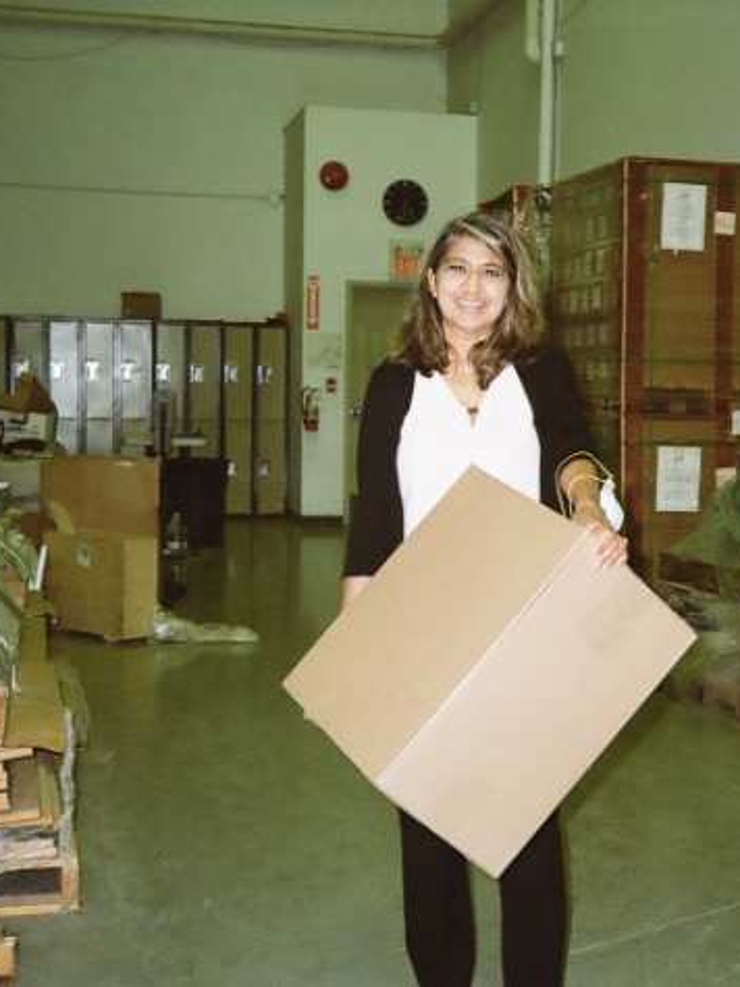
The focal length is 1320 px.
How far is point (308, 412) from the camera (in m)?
10.898
